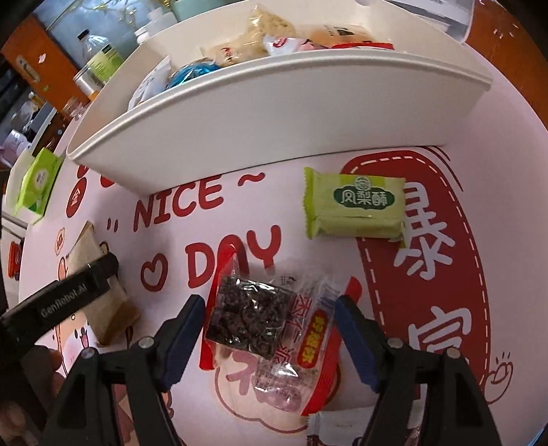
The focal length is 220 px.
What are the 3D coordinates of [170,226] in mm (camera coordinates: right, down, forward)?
(-82, 2, 160)

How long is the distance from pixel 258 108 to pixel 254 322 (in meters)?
0.112

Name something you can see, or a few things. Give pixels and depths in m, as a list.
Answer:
- green wrapped snack packet [354, 206]: 0.123 m

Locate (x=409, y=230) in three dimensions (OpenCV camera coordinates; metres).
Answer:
(0.090, 0.003, 0.126)

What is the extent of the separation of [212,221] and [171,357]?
103 mm

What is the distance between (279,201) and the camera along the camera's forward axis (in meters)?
0.150

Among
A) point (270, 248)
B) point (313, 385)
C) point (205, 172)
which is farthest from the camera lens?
point (205, 172)

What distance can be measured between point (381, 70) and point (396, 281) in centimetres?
11.9

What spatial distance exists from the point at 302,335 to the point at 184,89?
0.136m

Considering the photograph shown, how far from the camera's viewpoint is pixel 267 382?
10.7 cm

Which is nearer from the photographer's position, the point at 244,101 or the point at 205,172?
the point at 244,101

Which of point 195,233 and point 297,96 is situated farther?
point 195,233

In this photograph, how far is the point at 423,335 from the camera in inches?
3.93

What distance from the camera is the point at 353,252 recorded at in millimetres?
129

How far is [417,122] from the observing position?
118 mm

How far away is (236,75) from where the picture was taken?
8.3cm

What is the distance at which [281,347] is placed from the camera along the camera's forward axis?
0.329 ft

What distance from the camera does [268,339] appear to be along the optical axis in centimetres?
10.0
